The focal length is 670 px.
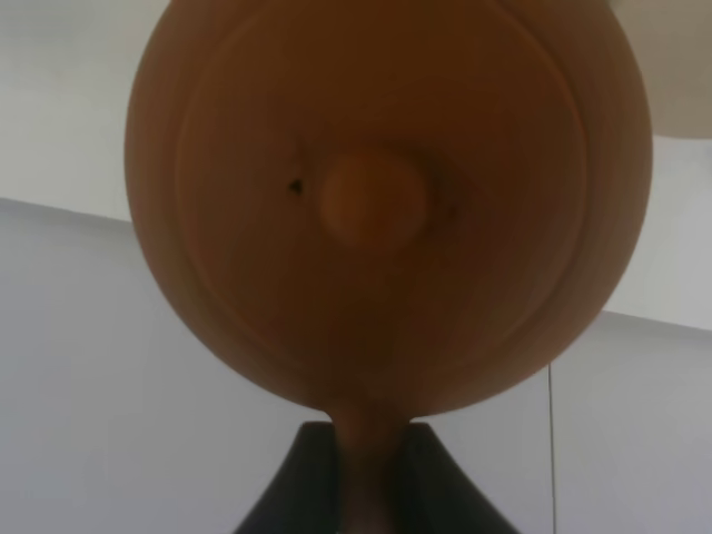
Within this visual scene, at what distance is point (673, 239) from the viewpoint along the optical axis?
1.031 ft

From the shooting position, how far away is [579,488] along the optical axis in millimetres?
389

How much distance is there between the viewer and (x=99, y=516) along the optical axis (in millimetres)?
372

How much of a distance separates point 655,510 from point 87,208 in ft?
1.152

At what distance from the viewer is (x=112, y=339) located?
0.382 metres

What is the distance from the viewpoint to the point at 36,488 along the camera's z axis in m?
0.371

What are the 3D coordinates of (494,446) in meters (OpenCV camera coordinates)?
(0.079, 0.103, 0.386)

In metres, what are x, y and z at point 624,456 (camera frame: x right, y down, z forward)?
(0.154, 0.109, 0.389)

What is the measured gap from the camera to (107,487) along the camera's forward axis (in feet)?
1.241

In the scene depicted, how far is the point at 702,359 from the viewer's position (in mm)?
376

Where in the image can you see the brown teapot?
(378,200)

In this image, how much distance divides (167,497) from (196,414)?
0.047 meters

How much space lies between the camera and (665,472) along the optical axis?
0.384 meters

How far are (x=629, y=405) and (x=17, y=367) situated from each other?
34.2cm

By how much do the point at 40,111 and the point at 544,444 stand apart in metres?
0.316

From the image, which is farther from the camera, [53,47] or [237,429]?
[237,429]
